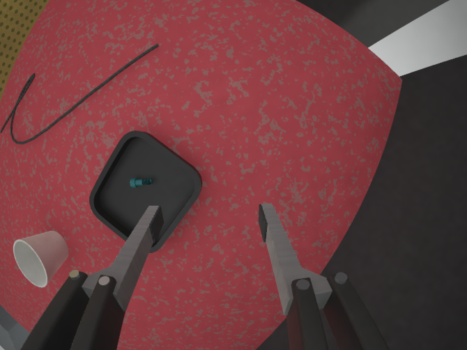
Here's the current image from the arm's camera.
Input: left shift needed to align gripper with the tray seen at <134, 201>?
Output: Yes
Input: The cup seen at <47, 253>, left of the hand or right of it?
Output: left
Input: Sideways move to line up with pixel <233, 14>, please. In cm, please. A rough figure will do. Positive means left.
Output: -2
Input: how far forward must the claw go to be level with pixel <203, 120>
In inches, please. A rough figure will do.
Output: 6
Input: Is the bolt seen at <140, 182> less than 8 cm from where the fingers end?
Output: No
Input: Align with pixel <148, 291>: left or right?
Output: left
